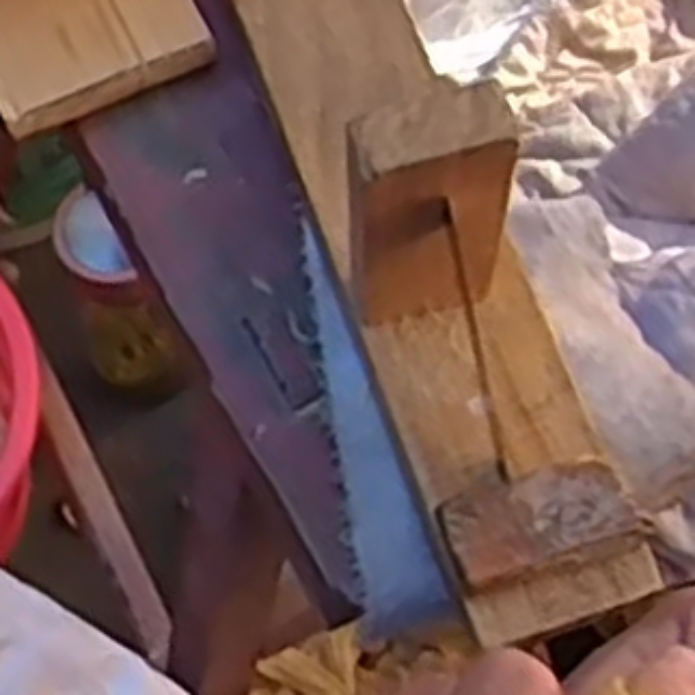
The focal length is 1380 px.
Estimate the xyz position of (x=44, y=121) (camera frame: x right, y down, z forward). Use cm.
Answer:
(-10.8, -8.0, 48.4)

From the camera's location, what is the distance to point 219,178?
0.486 meters

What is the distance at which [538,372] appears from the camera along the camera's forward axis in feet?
1.441

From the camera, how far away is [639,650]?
1.168ft

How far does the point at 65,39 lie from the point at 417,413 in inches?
7.44

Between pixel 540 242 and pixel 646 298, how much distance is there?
227 millimetres

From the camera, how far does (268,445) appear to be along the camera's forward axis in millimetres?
448

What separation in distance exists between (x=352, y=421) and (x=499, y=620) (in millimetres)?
80

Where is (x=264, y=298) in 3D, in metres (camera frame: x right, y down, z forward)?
(-0.028, -0.017, 0.469)

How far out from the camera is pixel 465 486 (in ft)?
1.390

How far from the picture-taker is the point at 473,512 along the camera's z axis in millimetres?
410

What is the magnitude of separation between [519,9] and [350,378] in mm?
535

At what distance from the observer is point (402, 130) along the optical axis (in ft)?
1.176

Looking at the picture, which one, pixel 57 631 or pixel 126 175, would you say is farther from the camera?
pixel 57 631

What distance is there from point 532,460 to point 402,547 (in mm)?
49

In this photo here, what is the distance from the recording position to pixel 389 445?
44.2cm

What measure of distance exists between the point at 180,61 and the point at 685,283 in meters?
0.303

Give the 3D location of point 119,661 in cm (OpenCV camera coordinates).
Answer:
(-9.5, 13.0, 57.7)

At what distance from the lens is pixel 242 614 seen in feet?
1.862
